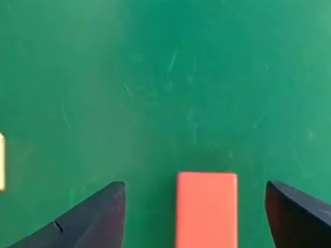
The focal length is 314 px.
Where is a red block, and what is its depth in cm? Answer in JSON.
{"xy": [207, 233], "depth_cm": 15.0}
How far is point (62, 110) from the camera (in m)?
0.174
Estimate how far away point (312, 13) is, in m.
0.194
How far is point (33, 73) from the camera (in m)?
0.176
